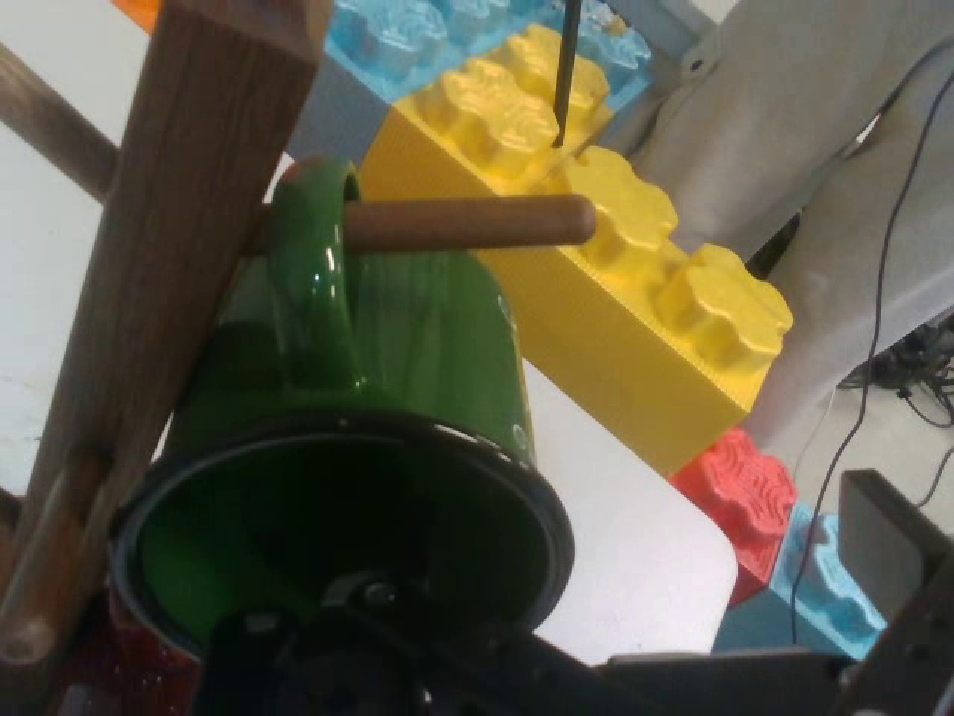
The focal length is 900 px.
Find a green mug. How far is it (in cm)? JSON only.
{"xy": [349, 433], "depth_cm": 15.8}
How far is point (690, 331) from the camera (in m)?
0.835
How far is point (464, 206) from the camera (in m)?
0.159
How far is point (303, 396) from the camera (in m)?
0.160
